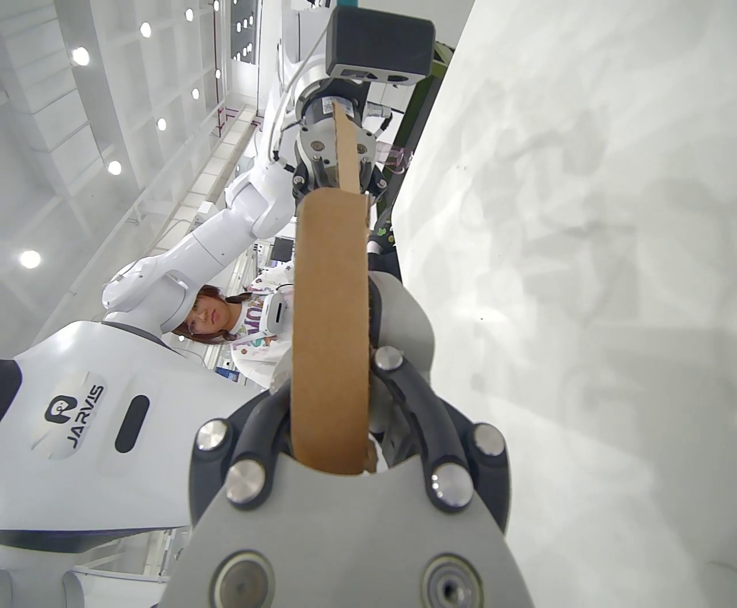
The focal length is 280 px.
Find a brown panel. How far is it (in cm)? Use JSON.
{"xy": [330, 346], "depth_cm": 7.6}
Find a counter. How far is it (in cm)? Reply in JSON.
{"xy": [576, 231], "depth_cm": 21.4}
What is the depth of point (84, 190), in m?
3.73
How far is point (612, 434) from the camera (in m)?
0.17
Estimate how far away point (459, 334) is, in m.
0.36
